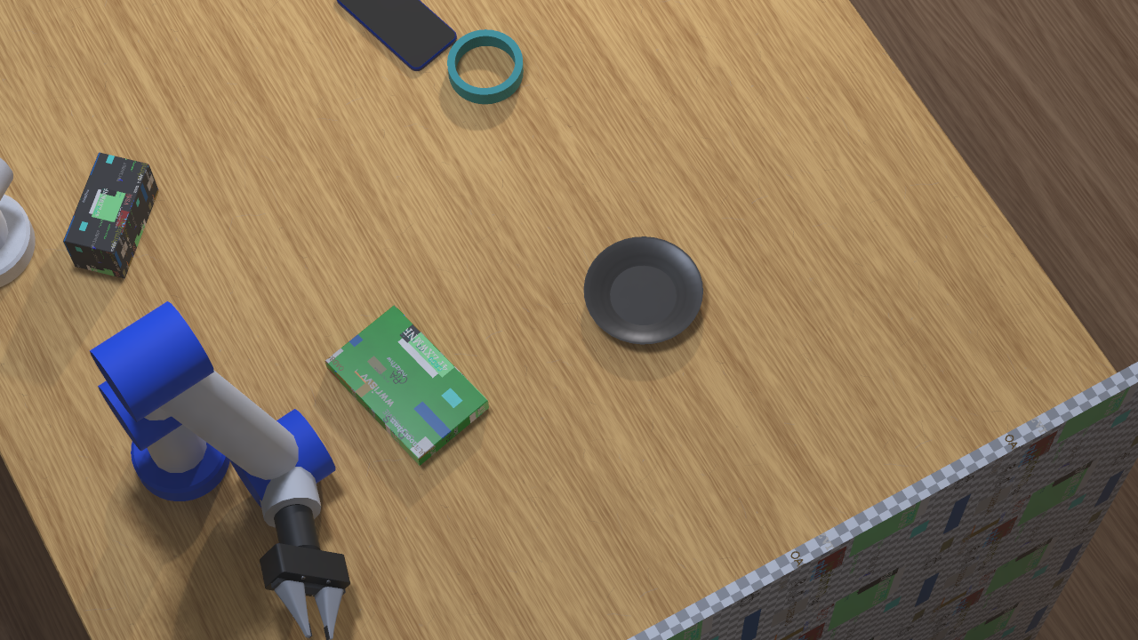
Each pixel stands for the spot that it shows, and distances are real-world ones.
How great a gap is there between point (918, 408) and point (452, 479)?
0.555 metres

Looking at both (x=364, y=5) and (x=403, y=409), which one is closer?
(x=403, y=409)

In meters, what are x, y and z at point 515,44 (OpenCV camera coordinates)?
(-0.068, -0.348, 2.925)

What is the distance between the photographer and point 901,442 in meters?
2.717

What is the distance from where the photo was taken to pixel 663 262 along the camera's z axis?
281.0 centimetres

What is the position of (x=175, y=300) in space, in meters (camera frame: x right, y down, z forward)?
(-0.476, -0.024, 2.808)

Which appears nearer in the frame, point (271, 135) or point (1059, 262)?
point (271, 135)

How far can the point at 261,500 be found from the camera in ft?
8.614

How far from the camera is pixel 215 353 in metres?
2.778

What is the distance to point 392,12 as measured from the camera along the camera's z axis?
9.729 ft

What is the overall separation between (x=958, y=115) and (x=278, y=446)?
5.690ft

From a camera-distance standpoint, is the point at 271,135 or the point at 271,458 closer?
the point at 271,458

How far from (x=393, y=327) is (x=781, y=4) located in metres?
0.669

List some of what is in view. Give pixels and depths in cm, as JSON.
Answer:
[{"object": "box", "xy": [407, 385], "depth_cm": 273.0}]

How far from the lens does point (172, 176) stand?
2.880 meters

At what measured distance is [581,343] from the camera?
2776 millimetres

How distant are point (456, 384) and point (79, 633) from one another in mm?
1112

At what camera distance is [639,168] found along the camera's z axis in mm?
2875
